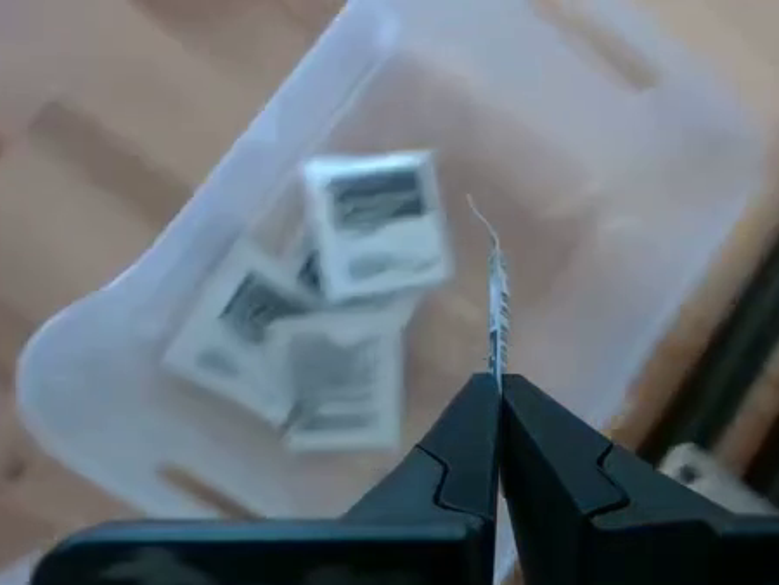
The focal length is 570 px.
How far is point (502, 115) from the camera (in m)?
0.246
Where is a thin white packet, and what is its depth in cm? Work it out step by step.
Pixel: (338, 352)
Opposite edges: (336, 312), (336, 450)
Size in the image = 450 - 312 = 138 px
Actual size ≈ 5.4 cm
Depth = focal length * actual size / size in the image = 570 * 5.4 / 138 = 22.3 cm
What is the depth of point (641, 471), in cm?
6.8
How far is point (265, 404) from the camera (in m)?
0.219
